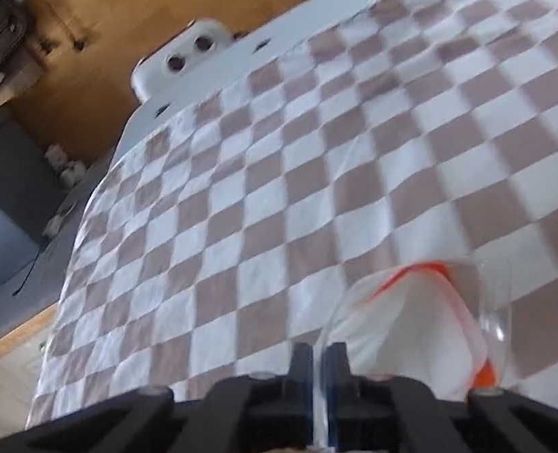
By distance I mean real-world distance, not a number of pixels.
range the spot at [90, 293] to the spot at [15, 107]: 120 cm
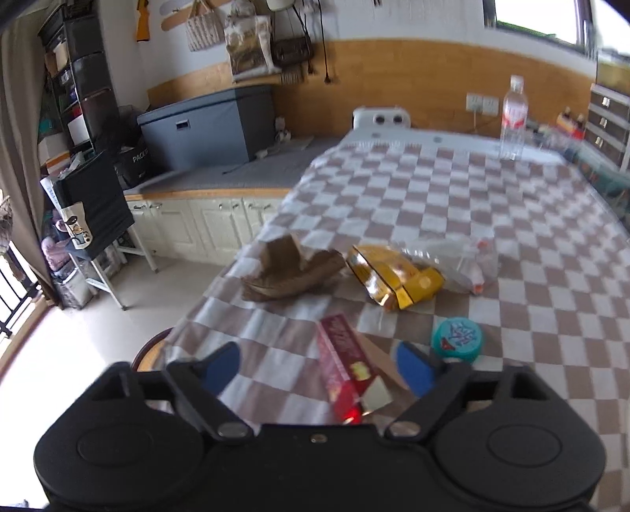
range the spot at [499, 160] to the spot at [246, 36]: 136 cm
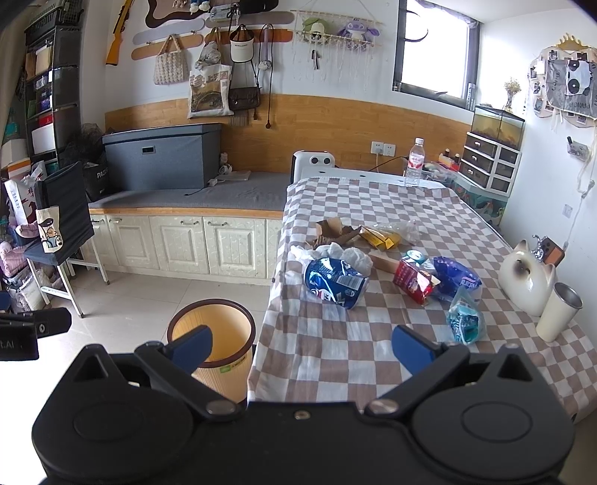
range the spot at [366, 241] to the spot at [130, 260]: 158 cm
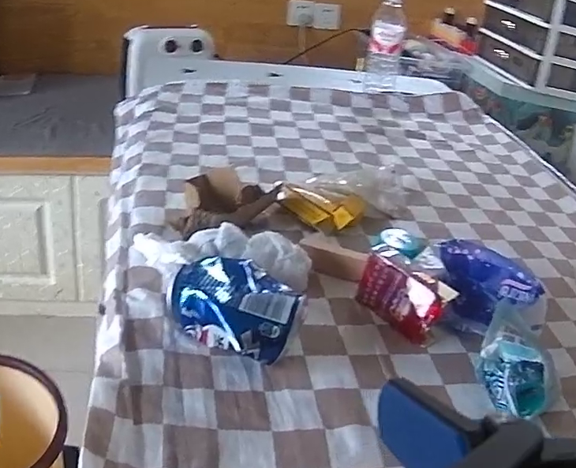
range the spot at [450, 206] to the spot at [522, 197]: 15 cm
